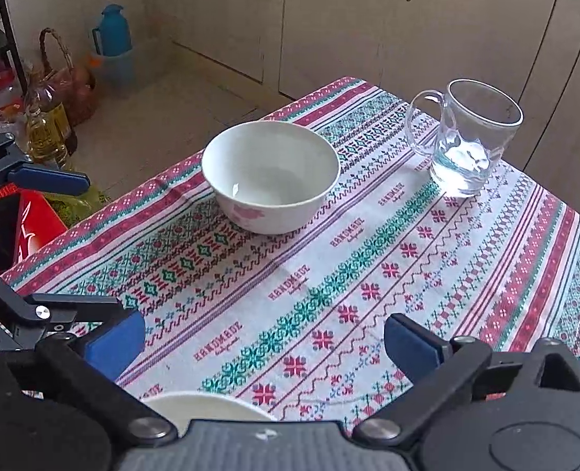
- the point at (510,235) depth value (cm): 33.8
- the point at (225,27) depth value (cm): 128.9
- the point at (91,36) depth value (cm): 135.6
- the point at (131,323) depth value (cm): 12.4
